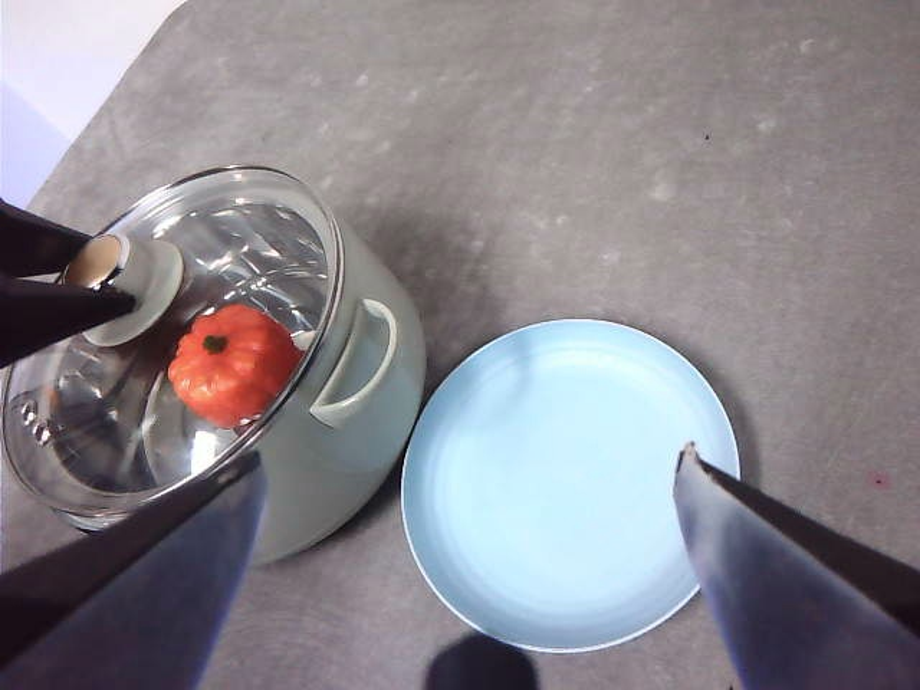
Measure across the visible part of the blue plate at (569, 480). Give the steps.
True size ≈ 19.7 cm
Opposite edges: (507, 642), (623, 325)
Size in pixels = √((623 − 507)² + (642 − 325)²) = 338 px
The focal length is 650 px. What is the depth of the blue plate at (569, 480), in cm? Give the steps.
Distance from the camera = focal length × true size / size in pixels = 650 × 19.7 / 338 = 37.9 cm
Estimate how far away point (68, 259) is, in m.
0.367
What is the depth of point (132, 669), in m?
0.087
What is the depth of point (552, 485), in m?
0.398
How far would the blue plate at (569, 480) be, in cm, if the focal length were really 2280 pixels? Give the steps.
Distance from the camera = focal length × true size / size in pixels = 2280 × 19.7 / 338 = 132.9 cm
